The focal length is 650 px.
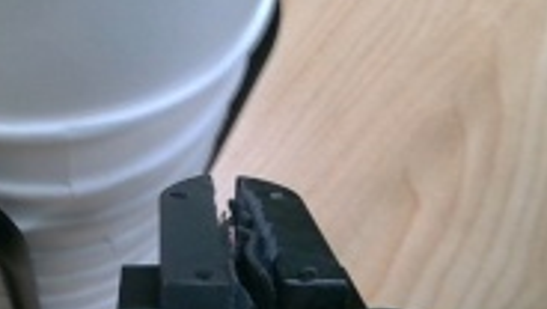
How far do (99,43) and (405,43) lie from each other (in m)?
0.273

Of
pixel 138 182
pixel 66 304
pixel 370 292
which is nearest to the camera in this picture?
pixel 138 182

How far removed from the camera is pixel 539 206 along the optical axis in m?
0.310

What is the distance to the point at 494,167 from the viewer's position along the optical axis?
1.033 feet

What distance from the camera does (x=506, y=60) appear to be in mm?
358

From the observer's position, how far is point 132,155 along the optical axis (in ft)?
0.332

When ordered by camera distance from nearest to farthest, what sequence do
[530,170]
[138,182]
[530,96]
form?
[138,182] < [530,170] < [530,96]

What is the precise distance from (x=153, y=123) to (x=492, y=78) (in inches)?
10.83

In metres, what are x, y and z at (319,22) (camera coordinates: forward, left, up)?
(0.336, -0.021, 0.064)

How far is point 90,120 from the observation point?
0.098 m

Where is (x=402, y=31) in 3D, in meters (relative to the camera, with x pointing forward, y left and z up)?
(0.349, -0.062, 0.061)

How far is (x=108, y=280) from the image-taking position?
15.1 cm

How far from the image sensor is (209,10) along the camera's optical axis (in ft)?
0.322

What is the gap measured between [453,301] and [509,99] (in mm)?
120

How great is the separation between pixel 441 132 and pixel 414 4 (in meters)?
0.081

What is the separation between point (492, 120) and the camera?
331 millimetres

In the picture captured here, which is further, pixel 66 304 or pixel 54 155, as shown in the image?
pixel 66 304

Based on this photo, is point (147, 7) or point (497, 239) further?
point (497, 239)

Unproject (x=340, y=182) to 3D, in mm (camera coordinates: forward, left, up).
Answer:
(285, -27, -13)

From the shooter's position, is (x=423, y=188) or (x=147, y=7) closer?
(x=147, y=7)

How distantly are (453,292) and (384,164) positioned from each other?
0.203ft

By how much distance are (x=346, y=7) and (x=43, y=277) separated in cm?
24.9

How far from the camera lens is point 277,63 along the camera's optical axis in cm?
31.3
